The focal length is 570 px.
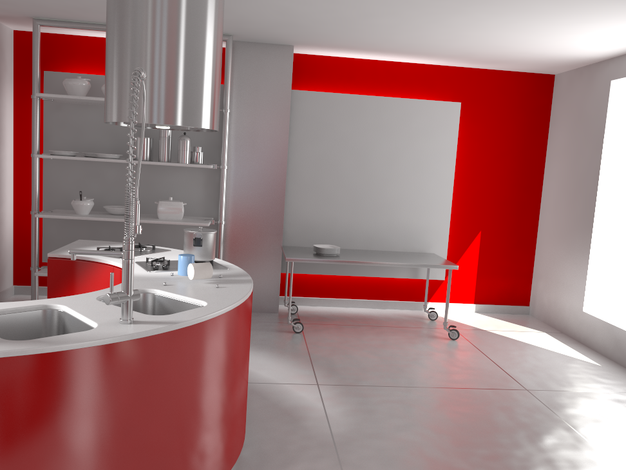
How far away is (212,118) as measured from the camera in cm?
320

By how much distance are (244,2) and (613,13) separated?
8.16 feet

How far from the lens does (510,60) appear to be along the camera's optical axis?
215 inches

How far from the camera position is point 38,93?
15.6 feet

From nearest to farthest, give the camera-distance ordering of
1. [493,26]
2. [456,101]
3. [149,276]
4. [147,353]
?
[147,353]
[149,276]
[493,26]
[456,101]

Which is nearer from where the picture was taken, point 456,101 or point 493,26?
point 493,26

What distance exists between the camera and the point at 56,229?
17.9 ft

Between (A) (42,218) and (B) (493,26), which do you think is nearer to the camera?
(B) (493,26)

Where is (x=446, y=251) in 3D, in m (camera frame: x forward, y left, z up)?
(5.88, -1.37, -0.17)

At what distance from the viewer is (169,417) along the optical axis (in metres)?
2.11

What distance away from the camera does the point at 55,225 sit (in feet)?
17.9

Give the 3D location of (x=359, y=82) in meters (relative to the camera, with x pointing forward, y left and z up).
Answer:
(5.87, -0.47, 1.56)

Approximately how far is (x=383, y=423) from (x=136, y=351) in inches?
74.9

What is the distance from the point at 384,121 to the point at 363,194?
0.75 meters

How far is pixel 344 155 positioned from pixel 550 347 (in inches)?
103

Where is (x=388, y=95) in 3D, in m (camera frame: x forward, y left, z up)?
(5.92, -0.78, 1.45)

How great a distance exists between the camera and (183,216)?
214 inches

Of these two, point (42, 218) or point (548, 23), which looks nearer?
point (548, 23)

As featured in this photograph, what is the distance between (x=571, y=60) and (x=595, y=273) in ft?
6.50

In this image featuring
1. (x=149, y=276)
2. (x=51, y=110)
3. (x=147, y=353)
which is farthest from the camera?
(x=51, y=110)

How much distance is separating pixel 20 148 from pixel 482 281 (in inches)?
196

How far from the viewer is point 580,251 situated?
544cm

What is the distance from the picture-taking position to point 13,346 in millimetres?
1738
